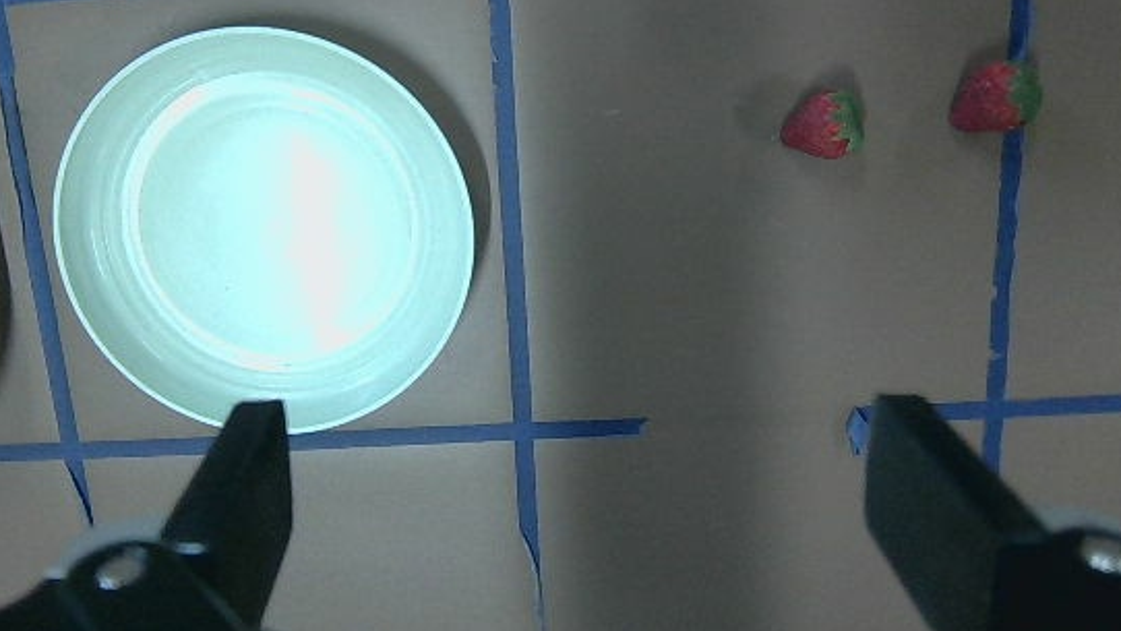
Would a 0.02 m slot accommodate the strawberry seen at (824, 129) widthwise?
No.
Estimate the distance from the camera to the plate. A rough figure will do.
0.47 m.
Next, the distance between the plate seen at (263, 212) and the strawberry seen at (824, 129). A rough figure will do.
0.26 m.
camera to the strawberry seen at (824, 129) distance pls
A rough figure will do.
0.43 m.
